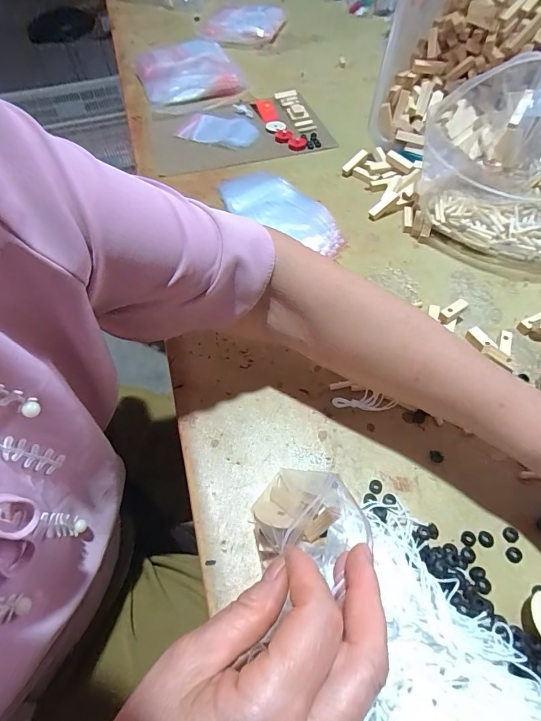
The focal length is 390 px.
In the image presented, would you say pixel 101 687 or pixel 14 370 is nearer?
pixel 14 370

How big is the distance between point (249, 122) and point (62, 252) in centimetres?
58.2

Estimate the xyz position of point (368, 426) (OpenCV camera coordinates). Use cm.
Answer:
(8.6, 5.8, 34.1)

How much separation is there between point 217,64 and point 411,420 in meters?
0.745

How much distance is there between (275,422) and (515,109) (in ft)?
1.536

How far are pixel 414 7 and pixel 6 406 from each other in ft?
2.112

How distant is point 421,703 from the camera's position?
0.711 feet

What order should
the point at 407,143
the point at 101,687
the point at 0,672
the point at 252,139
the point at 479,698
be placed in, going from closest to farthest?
the point at 479,698 → the point at 0,672 → the point at 101,687 → the point at 407,143 → the point at 252,139

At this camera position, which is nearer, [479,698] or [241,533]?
[479,698]

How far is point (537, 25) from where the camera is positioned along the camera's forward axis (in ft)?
1.662

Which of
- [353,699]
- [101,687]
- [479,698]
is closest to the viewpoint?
[353,699]

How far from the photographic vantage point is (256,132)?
2.127ft

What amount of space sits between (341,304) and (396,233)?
0.886ft

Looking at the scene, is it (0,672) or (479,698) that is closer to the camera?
(479,698)

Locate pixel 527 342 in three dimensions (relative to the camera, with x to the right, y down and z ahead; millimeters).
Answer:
(256, -18, 389)

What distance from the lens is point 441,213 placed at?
47.4 centimetres

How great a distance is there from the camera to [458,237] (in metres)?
0.473

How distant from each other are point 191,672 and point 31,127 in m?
0.264

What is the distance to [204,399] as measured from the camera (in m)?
0.358

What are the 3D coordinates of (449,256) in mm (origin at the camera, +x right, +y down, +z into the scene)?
(214, -125, 467)

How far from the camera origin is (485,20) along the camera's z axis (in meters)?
0.523

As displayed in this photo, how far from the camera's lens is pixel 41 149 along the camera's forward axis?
0.646 feet

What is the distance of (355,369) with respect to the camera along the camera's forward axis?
29.3cm
